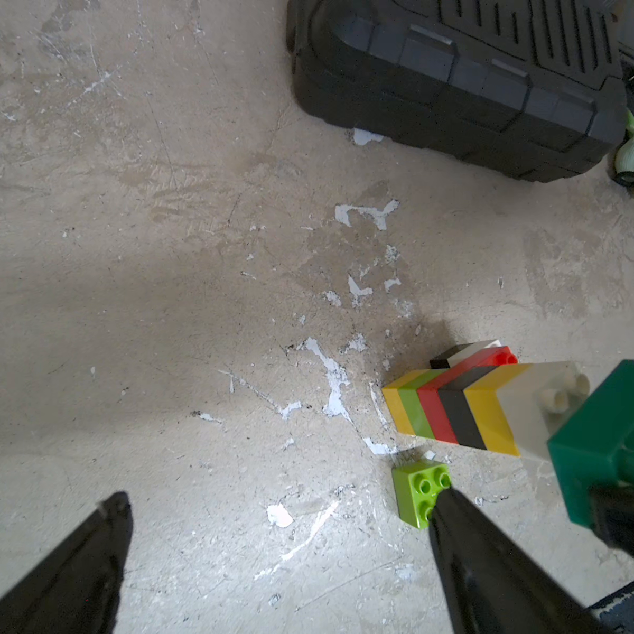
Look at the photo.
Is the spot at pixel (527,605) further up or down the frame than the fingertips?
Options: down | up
down
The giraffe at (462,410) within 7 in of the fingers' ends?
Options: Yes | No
Yes
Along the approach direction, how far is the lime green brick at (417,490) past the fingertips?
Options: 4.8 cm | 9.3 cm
9.3 cm
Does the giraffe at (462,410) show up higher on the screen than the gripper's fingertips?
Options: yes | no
yes
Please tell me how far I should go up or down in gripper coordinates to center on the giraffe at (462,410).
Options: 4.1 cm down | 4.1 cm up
4.1 cm down
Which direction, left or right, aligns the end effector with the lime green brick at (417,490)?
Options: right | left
right
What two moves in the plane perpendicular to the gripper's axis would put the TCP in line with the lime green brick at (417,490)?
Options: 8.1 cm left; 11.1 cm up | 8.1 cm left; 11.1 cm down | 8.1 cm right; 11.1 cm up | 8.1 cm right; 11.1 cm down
8.1 cm right; 11.1 cm down
